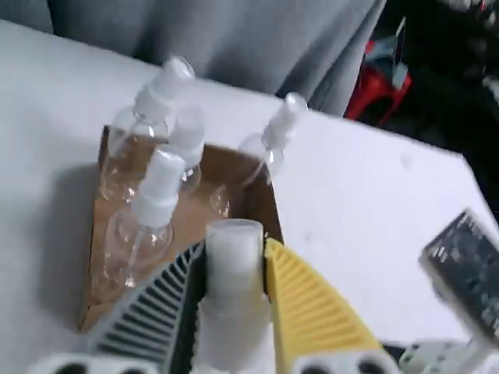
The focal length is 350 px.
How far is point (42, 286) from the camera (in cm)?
26.5
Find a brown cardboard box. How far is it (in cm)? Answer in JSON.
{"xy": [222, 164], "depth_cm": 35.5}
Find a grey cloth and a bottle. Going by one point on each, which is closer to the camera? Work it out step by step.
Grey cloth: pixel (276, 47), depth ≈ 47.6 cm
Bottle: pixel (139, 233), depth ≈ 21.5 cm
Comparison: 21.5 < 47.6
Closer: bottle
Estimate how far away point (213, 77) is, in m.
0.496
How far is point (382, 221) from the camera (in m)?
0.451
